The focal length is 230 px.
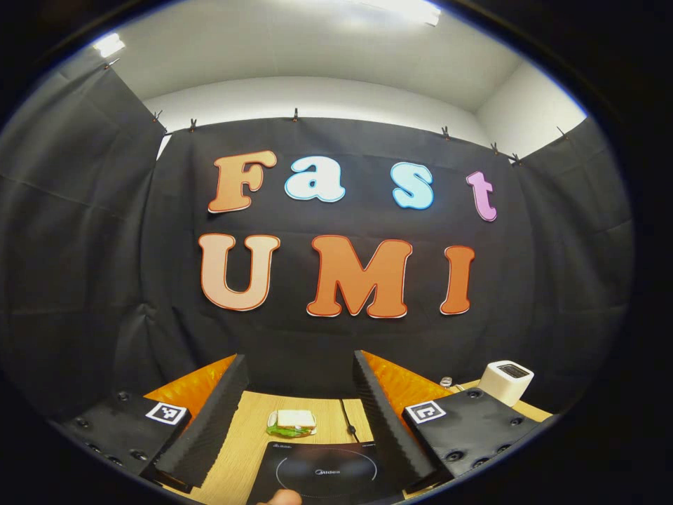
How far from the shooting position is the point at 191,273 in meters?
0.726

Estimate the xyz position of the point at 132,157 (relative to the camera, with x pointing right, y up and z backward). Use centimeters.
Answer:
(-94.9, 54.7, -64.1)

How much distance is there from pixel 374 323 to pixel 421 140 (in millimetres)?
958

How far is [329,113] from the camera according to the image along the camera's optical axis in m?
1.034

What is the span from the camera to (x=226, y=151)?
2.935 ft

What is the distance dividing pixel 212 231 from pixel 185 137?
76.7 centimetres

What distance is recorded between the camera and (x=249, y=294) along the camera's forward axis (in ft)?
2.331

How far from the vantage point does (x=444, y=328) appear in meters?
0.695

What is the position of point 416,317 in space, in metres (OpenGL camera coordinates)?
(0.284, -0.247, -0.709)

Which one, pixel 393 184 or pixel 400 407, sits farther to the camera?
pixel 393 184

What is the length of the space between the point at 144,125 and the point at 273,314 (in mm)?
1361

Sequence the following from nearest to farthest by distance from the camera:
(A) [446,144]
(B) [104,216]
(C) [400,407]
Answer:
1. (C) [400,407]
2. (B) [104,216]
3. (A) [446,144]

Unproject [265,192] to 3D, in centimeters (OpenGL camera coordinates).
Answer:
(-26.8, 26.6, -80.6)

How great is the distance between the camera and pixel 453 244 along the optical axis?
0.754 meters

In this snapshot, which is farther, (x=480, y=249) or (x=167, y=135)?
(x=167, y=135)

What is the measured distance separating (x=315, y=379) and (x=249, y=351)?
26.2 cm

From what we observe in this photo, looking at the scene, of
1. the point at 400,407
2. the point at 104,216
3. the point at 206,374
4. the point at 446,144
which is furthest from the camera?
the point at 446,144

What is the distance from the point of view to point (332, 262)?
2.406 ft

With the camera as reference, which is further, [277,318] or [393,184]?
[393,184]

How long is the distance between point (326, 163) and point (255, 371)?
965 mm

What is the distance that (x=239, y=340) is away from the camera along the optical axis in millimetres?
679

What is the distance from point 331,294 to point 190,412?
2.188 feet

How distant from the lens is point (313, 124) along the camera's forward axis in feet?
3.098
